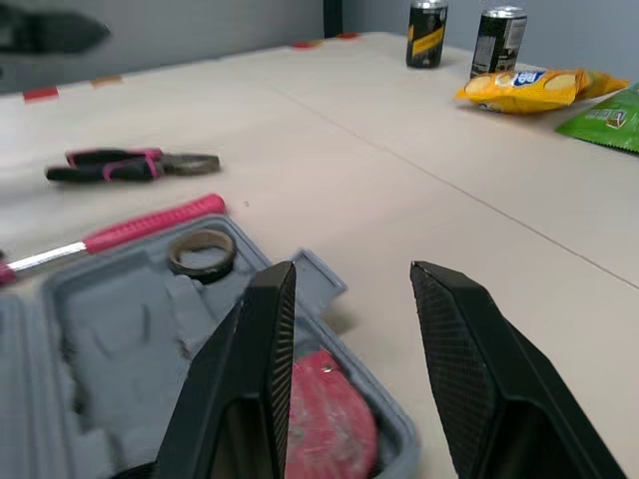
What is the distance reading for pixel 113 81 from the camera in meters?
0.619

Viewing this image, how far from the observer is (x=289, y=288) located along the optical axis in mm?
87

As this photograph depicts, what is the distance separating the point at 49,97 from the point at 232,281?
54.1 centimetres

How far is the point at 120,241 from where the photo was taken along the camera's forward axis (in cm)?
27.6

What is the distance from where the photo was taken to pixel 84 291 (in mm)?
238

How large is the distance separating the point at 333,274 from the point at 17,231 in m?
0.262

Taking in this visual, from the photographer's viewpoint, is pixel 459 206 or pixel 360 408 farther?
pixel 459 206

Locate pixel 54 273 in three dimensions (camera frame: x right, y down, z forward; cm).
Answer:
(-16.0, 2.1, 23.2)

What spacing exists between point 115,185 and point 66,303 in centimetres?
15.6

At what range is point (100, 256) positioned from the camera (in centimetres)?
24.5

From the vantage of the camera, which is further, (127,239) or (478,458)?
(127,239)

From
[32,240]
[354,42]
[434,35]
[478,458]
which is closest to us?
[478,458]

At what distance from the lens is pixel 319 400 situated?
0.161 metres

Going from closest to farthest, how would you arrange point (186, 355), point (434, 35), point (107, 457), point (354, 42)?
point (107, 457) < point (186, 355) < point (434, 35) < point (354, 42)

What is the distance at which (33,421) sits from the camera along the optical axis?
0.538 feet

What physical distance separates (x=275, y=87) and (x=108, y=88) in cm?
26.2

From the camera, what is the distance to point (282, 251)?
0.853ft

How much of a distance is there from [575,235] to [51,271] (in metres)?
0.358

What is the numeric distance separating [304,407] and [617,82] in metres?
0.502

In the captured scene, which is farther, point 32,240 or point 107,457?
point 32,240

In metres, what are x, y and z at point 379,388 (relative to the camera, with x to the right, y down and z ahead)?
(0.027, 0.065, 0.168)

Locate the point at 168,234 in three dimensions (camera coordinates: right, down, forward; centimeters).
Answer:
(-10.2, -0.4, 26.2)

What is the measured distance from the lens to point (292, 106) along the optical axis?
486mm
